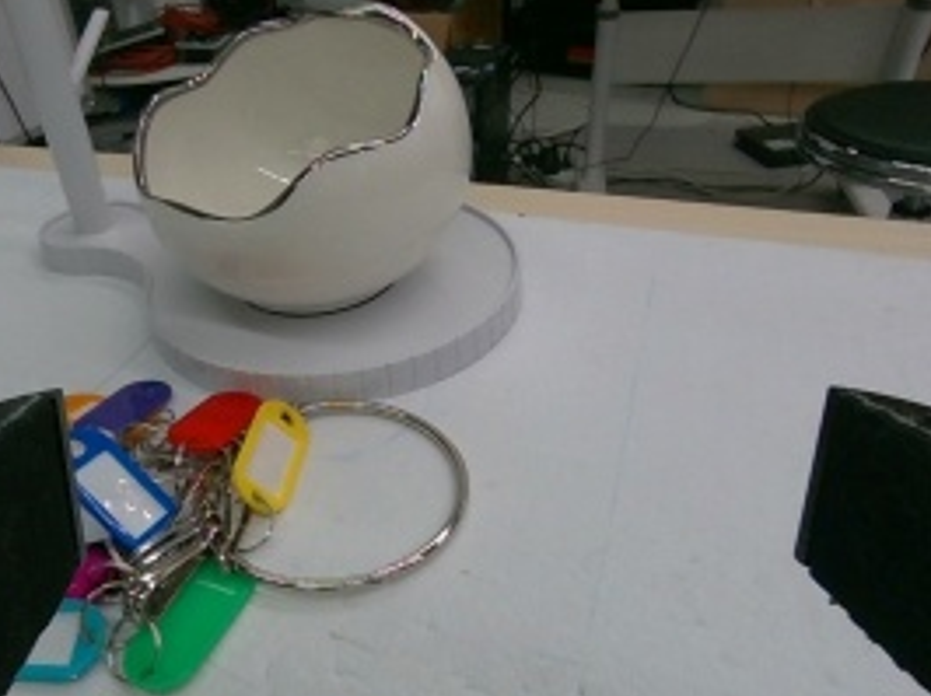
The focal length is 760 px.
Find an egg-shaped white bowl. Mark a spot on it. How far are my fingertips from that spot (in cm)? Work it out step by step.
Where the fingertips would meet: at (416, 431), depth ≈ 11.2 cm
Egg-shaped white bowl: at (365, 173), depth ≈ 25.5 cm
Forward = object depth − fingertip depth = 25.5 − 11.2 = 14.3 cm
Right of the fingertips ≈ -0.6 cm
Down from the fingertips ≈ -7.8 cm
Distance = √(forward² + right² + down²) = √(14.3² + (-0.6)² + (-7.8)²) = 16.3 cm
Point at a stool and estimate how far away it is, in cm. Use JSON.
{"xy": [922, 138], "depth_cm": 89.5}
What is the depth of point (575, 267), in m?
0.35
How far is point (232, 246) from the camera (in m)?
0.27
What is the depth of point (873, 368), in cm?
28.0
